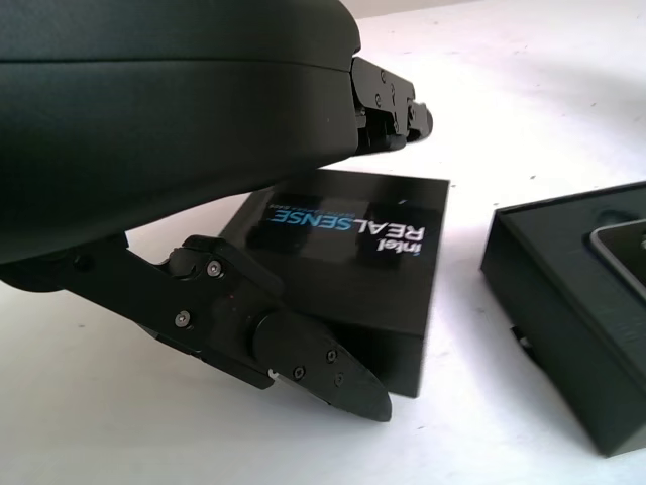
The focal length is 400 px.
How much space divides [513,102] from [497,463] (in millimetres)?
262

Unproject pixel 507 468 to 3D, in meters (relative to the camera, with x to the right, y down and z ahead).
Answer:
(0.060, 0.074, 0.127)

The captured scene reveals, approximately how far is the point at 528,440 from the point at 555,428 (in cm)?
1.1

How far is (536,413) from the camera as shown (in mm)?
137

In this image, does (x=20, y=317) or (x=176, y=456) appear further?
(x=20, y=317)

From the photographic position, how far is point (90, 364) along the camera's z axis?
6.86 inches

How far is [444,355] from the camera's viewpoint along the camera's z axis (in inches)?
6.21

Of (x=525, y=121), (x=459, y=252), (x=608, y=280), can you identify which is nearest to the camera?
(x=608, y=280)

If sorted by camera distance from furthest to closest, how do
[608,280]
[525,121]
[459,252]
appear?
[525,121], [459,252], [608,280]

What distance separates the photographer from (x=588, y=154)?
0.788 ft

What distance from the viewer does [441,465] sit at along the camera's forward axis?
0.130 meters

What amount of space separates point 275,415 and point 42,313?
0.447 feet

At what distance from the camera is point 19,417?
6.26 inches

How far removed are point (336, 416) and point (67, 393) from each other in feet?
0.375

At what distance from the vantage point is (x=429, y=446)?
0.135 metres

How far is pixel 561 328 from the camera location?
0.431 feet

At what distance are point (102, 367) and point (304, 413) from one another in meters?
0.093

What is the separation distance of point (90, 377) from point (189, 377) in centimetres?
4.5

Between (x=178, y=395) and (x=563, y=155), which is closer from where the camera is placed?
(x=178, y=395)

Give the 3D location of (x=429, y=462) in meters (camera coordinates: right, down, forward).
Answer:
(0.036, 0.074, 0.131)

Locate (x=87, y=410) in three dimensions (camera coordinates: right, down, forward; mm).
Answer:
(-94, 69, 159)

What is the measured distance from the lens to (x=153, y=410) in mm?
156
